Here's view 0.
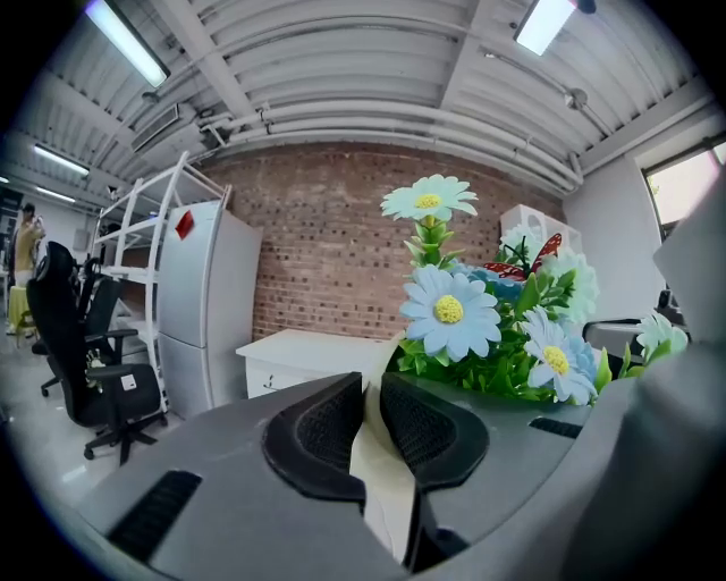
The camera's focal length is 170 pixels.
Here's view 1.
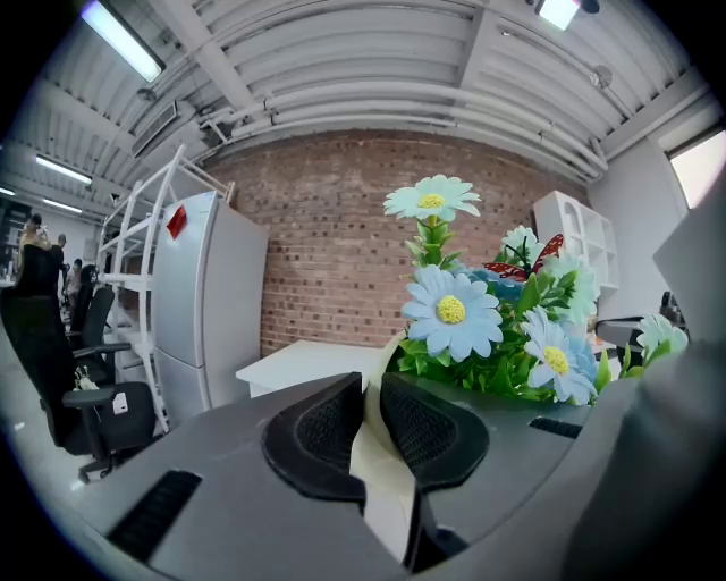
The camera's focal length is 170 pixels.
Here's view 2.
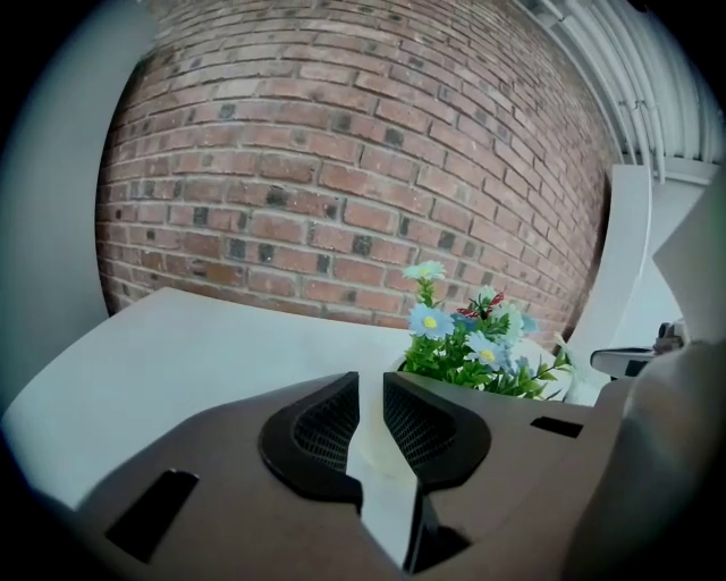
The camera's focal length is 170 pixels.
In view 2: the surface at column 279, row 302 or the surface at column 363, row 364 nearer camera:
surface at column 363, row 364
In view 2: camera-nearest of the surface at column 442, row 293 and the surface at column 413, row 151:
surface at column 413, row 151
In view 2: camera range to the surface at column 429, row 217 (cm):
35.3
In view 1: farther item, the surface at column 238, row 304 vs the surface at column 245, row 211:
surface at column 245, row 211
